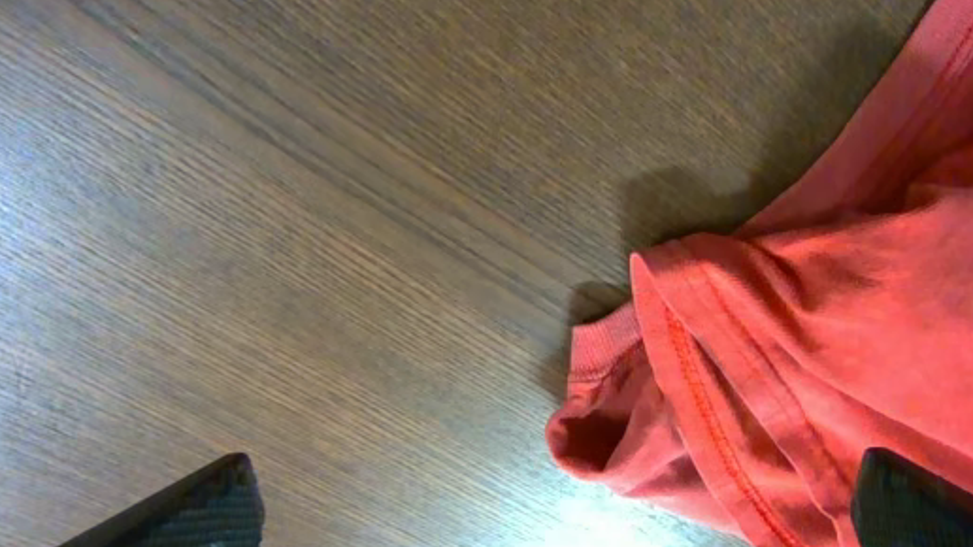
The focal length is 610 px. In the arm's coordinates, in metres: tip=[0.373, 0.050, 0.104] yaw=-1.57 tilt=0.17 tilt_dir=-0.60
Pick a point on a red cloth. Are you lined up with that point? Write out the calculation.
Red cloth: pixel (919, 315)
Spot straight below the gripper: (527, 259)
Offset right in the picture ≈ 0.121 m
Offset up in the picture ≈ -0.011 m
Picture right, in the arm's axes = (cos(yaw), sin(yaw)) = (cos(-1.57), sin(-1.57)) = (0.001, -1.000)
Picture up, in the arm's axes = (-sin(yaw), cos(yaw)) = (1.000, 0.001)
Move = offset right · picture right + offset up · picture up = 0.121 · (0.001, -1.000) + (-0.011) · (1.000, 0.001) = (-0.011, -0.121) m
Target = tip + move = (0.373, 0.050) + (-0.011, -0.121) = (0.362, -0.071) m
Distance to move = √((-0.011)² + (-0.121)²) = 0.121 m
Lined up (within 0.02 m)? 0.121 ≥ 0.02, so no
